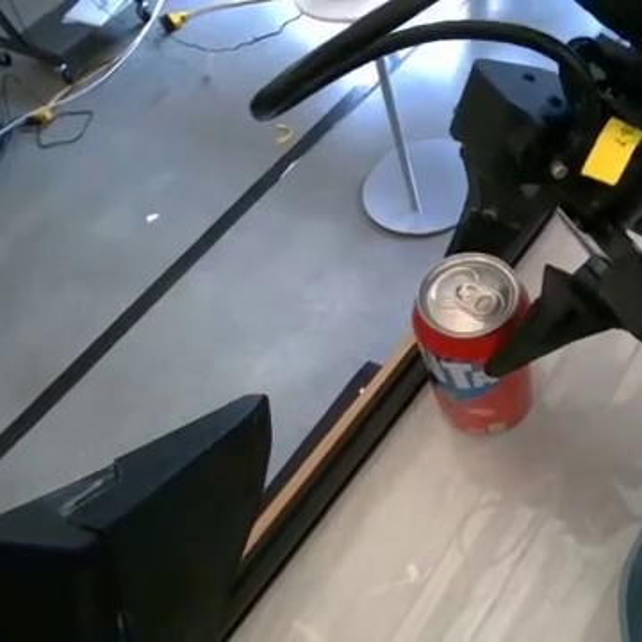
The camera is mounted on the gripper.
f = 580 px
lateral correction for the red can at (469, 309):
right
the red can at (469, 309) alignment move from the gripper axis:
right: 3.1 centimetres, then down: 4.1 centimetres
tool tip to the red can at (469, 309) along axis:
19.6 centimetres
